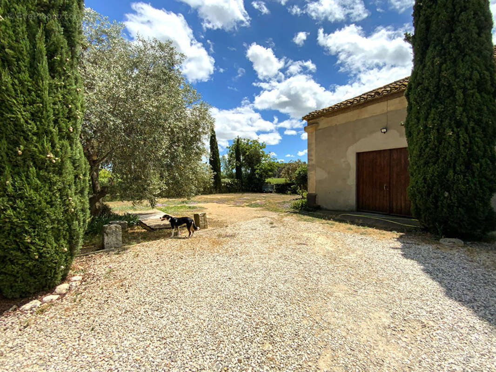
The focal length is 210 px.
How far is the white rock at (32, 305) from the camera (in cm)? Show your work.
Edges: (20, 310), (40, 301)
Physical size ≈ 27.3 cm
Size in pixels = √((40 - 20)² + (310 - 301)²) = 22 px
Distance from the camera = focal length × physical size / size in pixels = 210 × 27.3 / 22 = 260.6 cm
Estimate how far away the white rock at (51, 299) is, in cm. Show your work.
Edges: (42, 300), (59, 296)
Physical size ≈ 23.6 cm
Size in pixels = √((59 - 42)² + (300 - 296)²) = 17 px
Distance from the camera = focal length × physical size / size in pixels = 210 × 23.6 / 17 = 291.5 cm
